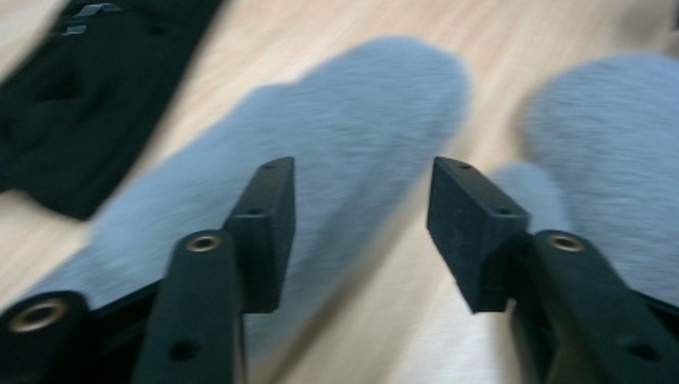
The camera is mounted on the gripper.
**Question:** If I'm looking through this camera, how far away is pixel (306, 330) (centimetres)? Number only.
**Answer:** 14.2

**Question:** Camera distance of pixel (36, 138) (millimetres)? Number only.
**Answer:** 167

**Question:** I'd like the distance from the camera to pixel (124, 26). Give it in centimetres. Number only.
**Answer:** 20.1

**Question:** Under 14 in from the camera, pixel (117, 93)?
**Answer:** Yes.

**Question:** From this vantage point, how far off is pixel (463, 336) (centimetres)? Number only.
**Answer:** 14.1

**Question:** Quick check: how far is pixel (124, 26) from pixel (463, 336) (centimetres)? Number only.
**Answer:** 24.3

